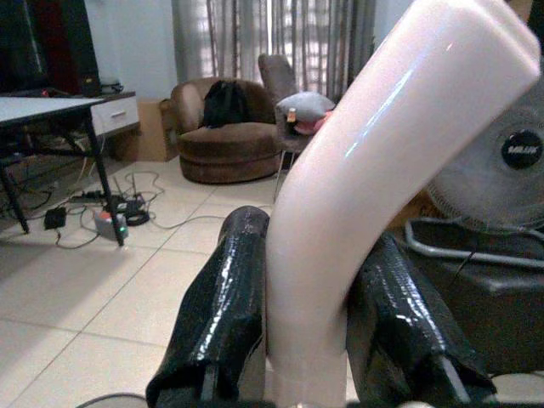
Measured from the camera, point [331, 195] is 2.5 inches away.
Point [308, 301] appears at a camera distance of 2.8 inches.
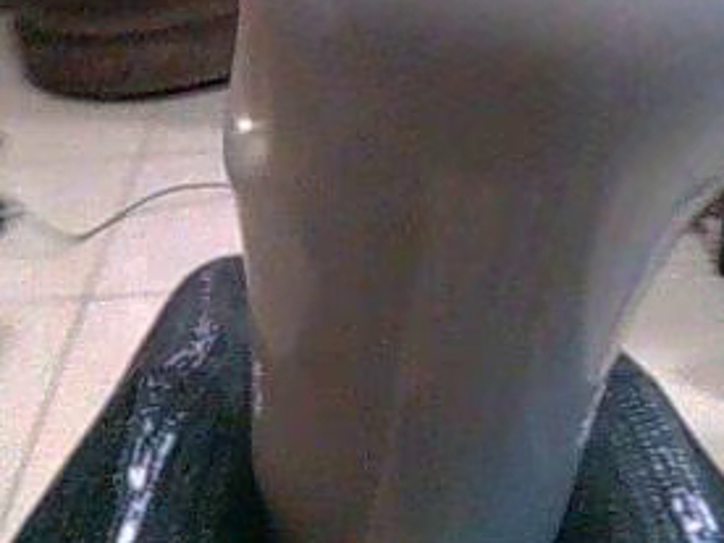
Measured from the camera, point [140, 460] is 2.6 inches away.
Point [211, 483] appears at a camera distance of 2.5 inches.
